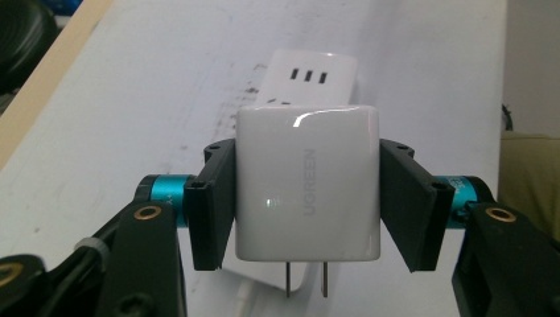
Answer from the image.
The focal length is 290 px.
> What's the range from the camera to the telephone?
I don't see any telephone in this image.
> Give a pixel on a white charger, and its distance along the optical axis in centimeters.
(307, 181), 8.3 cm
